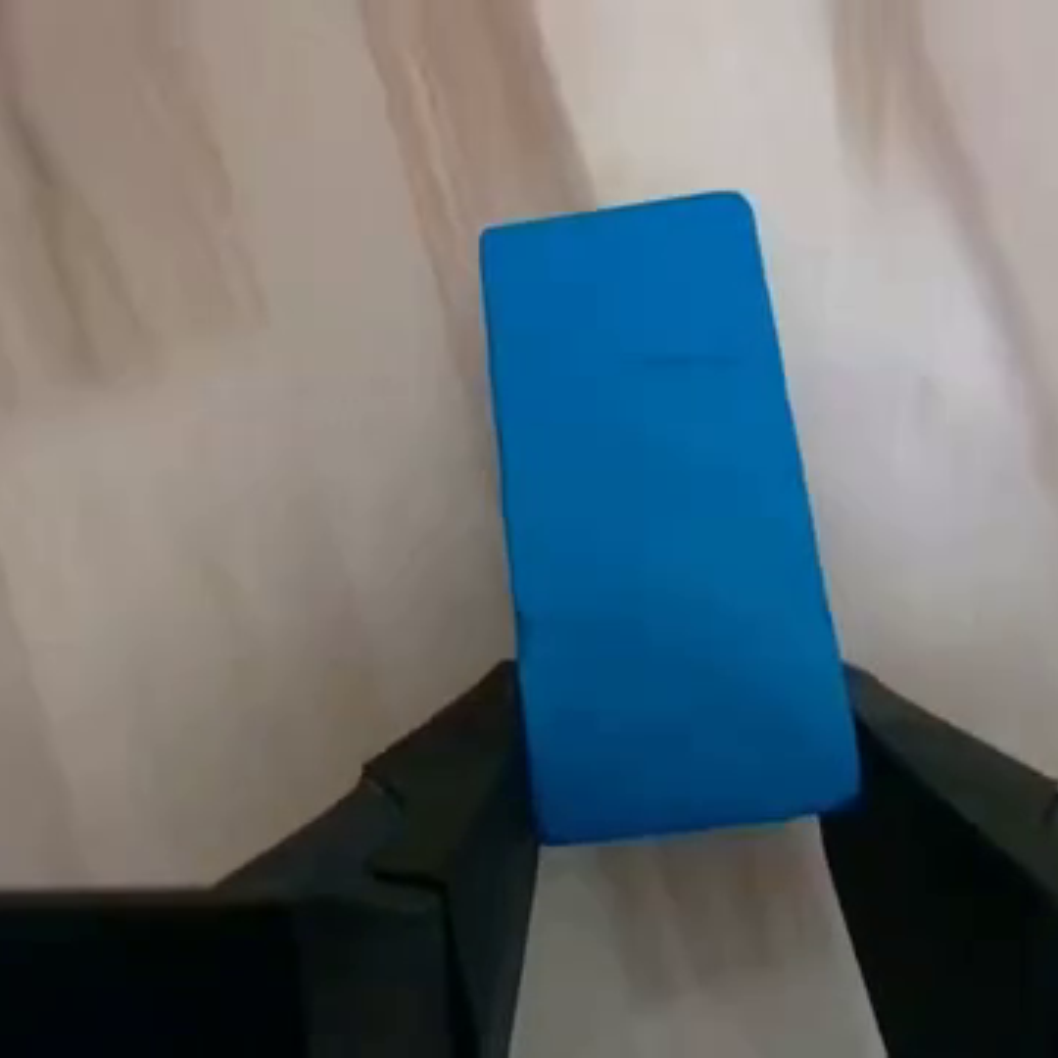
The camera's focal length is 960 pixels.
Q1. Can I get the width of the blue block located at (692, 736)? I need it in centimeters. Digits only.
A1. 2.7

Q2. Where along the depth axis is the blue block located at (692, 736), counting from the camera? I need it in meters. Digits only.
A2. 0.082

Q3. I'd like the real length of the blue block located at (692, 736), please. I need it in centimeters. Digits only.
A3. 5.9

